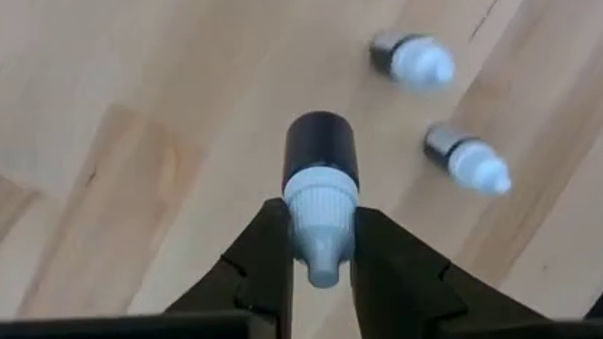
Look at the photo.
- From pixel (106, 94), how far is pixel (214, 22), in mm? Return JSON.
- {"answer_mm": 51}
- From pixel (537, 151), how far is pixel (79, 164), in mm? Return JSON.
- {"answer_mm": 207}
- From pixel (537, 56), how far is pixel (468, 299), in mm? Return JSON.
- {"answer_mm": 177}
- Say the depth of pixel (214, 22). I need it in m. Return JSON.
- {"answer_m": 0.176}
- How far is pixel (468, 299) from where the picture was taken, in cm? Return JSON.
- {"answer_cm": 6.5}
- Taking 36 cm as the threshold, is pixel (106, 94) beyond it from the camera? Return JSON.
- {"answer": false}
